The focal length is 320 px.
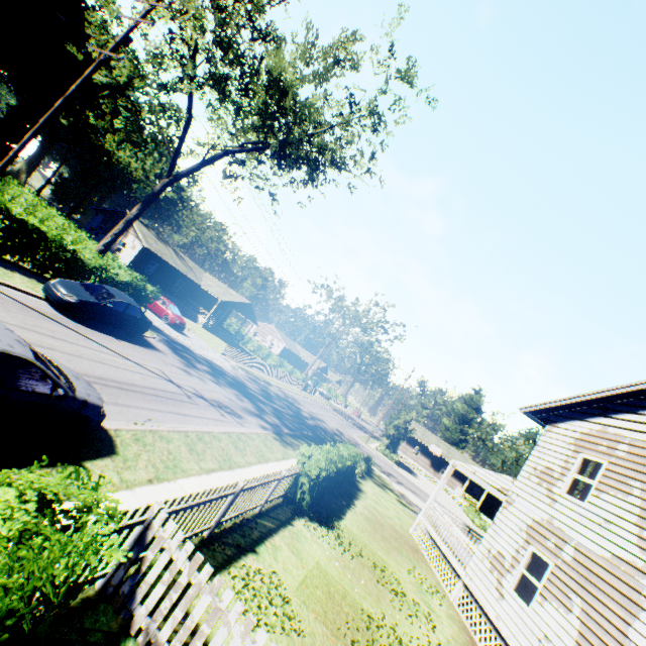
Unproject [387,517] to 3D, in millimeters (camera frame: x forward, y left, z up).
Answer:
(16875, -3349, -10151)

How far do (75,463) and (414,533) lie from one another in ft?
54.3

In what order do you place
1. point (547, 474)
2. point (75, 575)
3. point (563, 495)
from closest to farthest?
point (75, 575)
point (563, 495)
point (547, 474)

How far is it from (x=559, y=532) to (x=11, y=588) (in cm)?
1315

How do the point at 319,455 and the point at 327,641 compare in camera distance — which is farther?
the point at 319,455

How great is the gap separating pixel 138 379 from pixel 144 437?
14.7 feet

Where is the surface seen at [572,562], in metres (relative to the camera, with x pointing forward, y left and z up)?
(9.18, -7.10, -6.81)

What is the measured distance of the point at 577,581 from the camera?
877cm

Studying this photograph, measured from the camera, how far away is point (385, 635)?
24.8 ft

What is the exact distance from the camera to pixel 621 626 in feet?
24.4

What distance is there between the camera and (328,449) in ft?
43.1

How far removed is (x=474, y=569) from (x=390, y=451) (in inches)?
1233

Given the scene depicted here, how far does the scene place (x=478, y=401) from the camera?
6344 cm

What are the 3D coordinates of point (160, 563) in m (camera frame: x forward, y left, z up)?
(4.30, 2.16, -3.20)

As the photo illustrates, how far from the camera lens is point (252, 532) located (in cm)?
793

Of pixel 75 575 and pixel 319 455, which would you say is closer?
pixel 75 575

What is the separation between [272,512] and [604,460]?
34.3 ft

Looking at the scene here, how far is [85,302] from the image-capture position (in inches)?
540

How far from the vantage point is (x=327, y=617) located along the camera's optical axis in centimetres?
686

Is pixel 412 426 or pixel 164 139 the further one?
pixel 412 426

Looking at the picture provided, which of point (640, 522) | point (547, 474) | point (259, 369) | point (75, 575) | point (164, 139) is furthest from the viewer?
point (259, 369)

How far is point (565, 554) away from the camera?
9.48 m

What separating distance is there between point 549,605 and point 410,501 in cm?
1741
